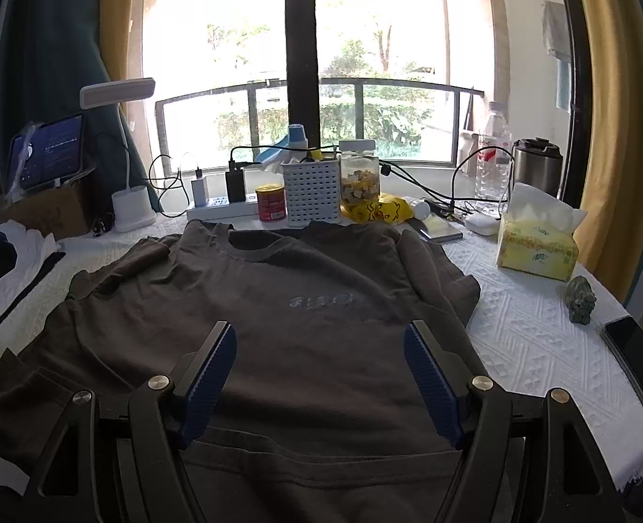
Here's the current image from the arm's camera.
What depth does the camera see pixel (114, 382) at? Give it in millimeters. 206
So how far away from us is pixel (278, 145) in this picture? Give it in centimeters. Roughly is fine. 51
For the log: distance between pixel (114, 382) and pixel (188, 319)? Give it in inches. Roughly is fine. 4
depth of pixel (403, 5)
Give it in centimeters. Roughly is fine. 155
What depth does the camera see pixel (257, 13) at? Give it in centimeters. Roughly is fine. 146
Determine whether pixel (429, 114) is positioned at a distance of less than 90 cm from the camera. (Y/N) N
